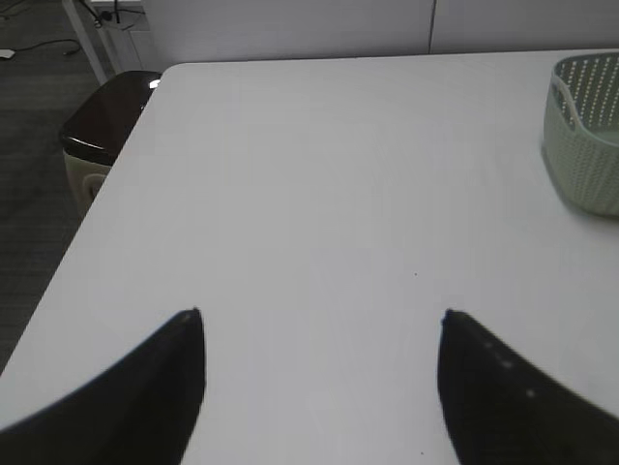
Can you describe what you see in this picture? Two dark gripper fingers reach over a mostly empty white table with a pale green perforated basket at the right, and a rounded object with a shiny dark brown top stands beyond the table at the upper left.
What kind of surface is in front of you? A plain white tabletop.
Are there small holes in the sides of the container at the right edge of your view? Yes, its sides are full of small holes.
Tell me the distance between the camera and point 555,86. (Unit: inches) 19 in
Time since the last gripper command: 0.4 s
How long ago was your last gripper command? 0.4 seconds ago.
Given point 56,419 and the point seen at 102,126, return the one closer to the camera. point 56,419
